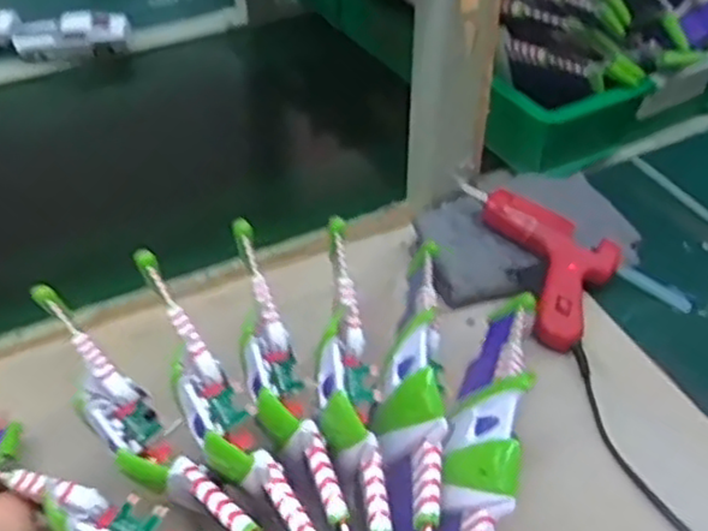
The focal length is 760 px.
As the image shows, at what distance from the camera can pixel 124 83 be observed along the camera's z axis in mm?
986

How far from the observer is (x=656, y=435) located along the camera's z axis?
1.716 feet

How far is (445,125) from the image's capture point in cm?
62.7

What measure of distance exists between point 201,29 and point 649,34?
1.775 ft

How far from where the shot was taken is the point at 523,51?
2.366 ft

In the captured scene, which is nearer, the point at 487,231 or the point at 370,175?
the point at 487,231

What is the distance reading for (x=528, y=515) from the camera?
490 mm

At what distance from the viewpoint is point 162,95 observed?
39.12 inches

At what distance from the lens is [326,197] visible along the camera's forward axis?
1.003 meters

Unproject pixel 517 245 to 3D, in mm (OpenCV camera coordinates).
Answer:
(137, -17, 636)

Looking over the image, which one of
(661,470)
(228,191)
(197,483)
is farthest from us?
(228,191)

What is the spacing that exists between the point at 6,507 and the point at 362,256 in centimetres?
34.7

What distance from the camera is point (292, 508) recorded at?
403 mm

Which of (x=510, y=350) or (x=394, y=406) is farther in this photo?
(x=510, y=350)

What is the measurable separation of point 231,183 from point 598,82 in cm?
50.8

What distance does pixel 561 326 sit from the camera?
0.574m

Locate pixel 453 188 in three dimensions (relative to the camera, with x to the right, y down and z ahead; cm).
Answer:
(8.7, -6.7, 65.7)

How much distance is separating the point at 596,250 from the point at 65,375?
42.1 cm

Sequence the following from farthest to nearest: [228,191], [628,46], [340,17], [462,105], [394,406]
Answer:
[228,191] → [340,17] → [628,46] → [462,105] → [394,406]

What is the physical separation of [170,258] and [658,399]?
0.654m

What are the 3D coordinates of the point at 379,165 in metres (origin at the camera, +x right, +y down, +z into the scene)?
(0.033, -0.130, 0.983)

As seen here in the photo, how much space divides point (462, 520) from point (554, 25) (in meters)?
0.457

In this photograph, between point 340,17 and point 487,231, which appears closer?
point 487,231
